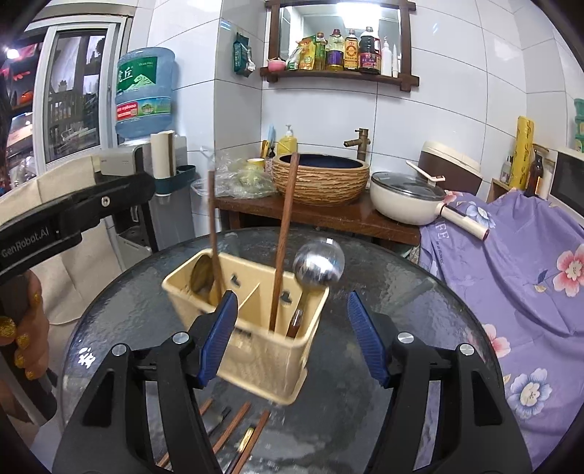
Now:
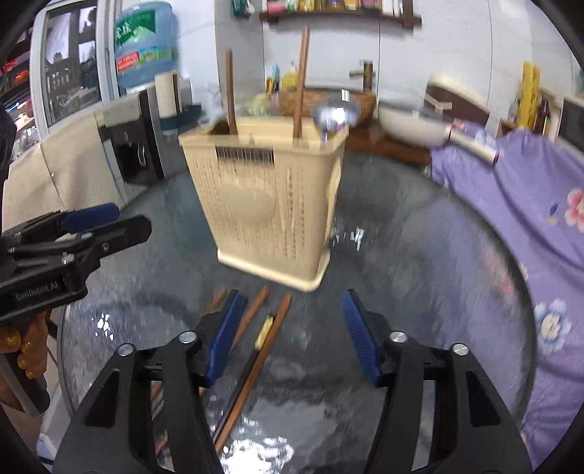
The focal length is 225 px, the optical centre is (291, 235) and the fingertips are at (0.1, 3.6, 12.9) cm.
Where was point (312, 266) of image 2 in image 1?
[290, 385]
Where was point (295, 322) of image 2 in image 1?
[272, 432]
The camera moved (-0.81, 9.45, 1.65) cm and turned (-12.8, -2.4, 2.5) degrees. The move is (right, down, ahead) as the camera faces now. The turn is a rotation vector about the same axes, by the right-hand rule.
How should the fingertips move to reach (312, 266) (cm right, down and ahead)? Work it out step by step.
Same point in image 1: (290, 385)
Lens distortion: too large to triangulate
Estimated depth ≈ 22.2 cm
Right of the camera = (x - centre x) · depth / focal length = (312 - 291) · 22.2 / 225 = 2.1 cm
Down from the camera = (y - centre y) · depth / focal length = (266 - 235) · 22.2 / 225 = 3.1 cm
From the fingertips = (right, down, depth) - fingertips = (2.1, 3.1, 22.2) - (0.1, 3.6, 12.9) = (2.0, -0.5, 9.3) cm
Between the fingers? no
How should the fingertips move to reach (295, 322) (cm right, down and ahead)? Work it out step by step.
Same point in image 1: (272, 432)
Lens distortion: too large to triangulate
Estimated depth ≈ 21.3 cm
Right of the camera ≈ 0.4 cm
Down from the camera ≈ 8.7 cm
From the fingertips = (right, down, depth) - fingertips = (0.4, 8.7, 21.3) - (0.1, 3.6, 12.9) = (0.3, 5.1, 8.4) cm
Between the fingers? no
